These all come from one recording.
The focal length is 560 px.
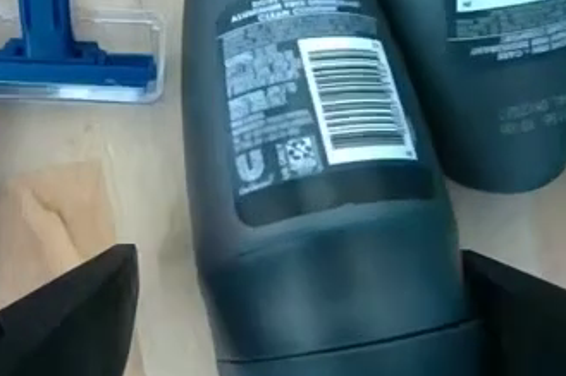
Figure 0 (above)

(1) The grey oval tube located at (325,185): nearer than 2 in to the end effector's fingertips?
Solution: yes
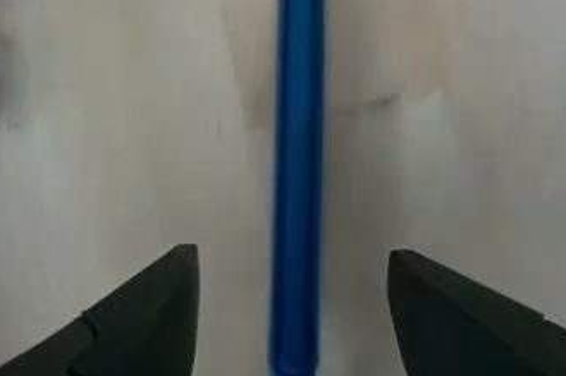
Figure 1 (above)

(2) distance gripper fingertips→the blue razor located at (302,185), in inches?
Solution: 0.7 in
